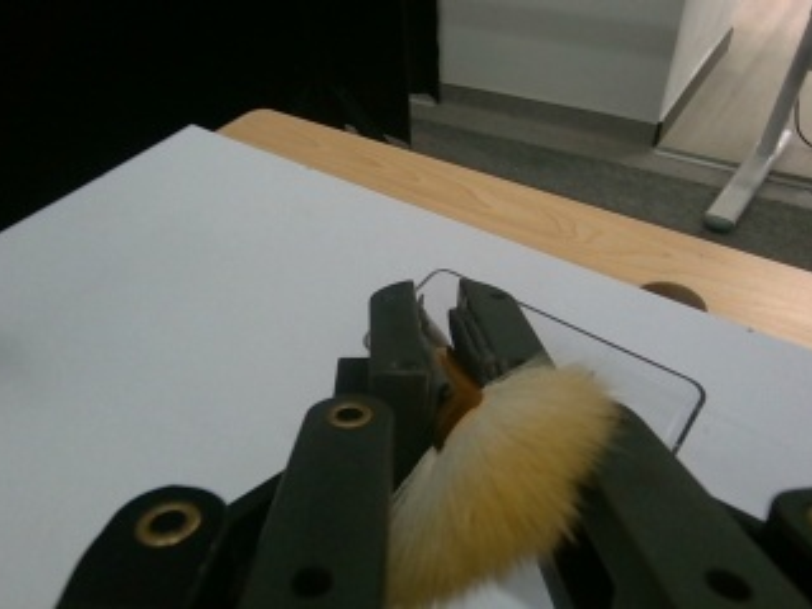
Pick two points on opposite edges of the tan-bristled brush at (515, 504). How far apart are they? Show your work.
True size ≈ 2.2 cm
Endpoints: (430, 452), (566, 536)
Size in the image = √((566 − 430)² + (536 − 452)²) = 160 px
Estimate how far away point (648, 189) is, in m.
1.568
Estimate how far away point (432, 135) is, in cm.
191.1
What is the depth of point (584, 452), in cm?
6.8
